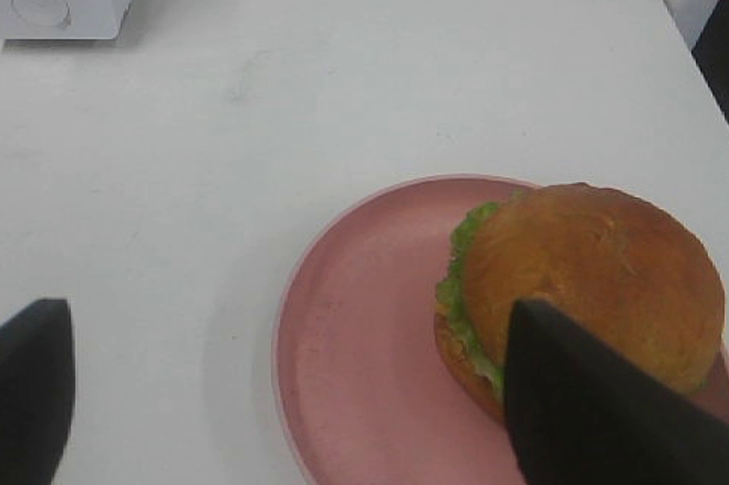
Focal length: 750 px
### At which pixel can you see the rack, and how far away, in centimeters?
rack not visible

